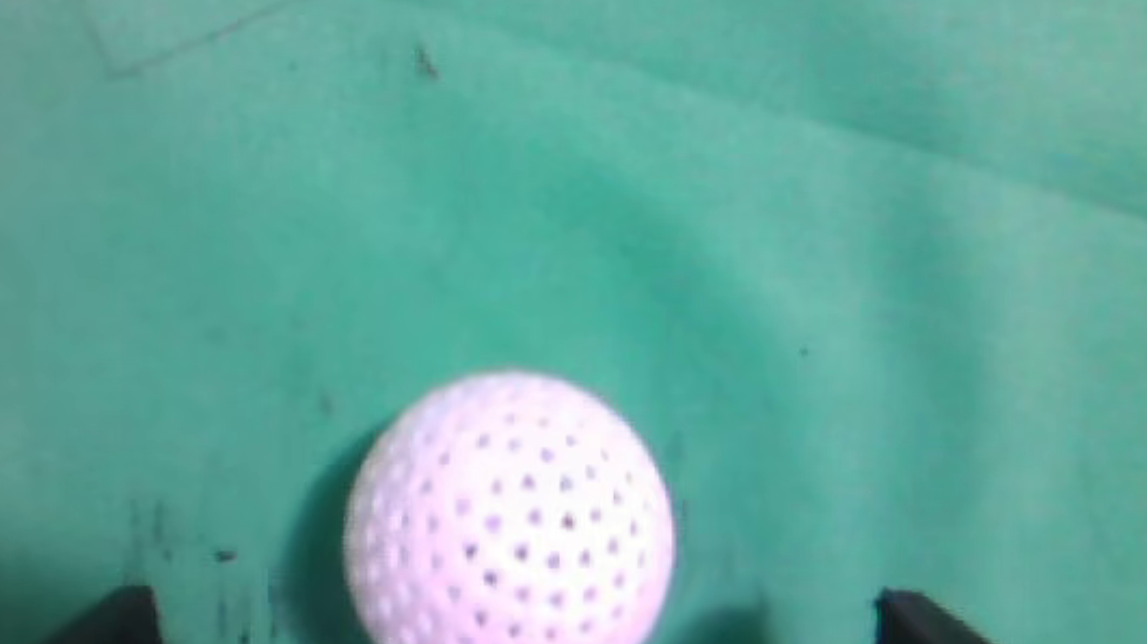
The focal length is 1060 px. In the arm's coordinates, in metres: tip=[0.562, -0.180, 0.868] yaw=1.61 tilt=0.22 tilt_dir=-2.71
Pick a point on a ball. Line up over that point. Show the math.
Ball: pixel (508, 541)
Spot straight below the gripper: (508, 578)
Offset right in the image: about 0.000 m
Offset up in the image: about 0.005 m
Image right, in the arm's axes = (cos(yaw), sin(yaw)) = (cos(1.61), sin(1.61)) = (-0.039, 0.999)
Image up, in the arm's axes = (-sin(yaw), cos(yaw)) = (-0.999, -0.039)
Move = offset right * image right + offset up * image up = 0.000 * (-0.039, 0.999) + 0.005 * (-0.999, -0.039) = (-0.005, 0.000) m
Goal = tip + move = (0.562, -0.180) + (-0.005, 0.000) = (0.557, -0.180) m
Distance to move = sqrt((-0.005)^2 + 0.000^2) = 0.005 m
Lined up to begin with (within 0.02 m)? 0.005 < 0.02, so yes
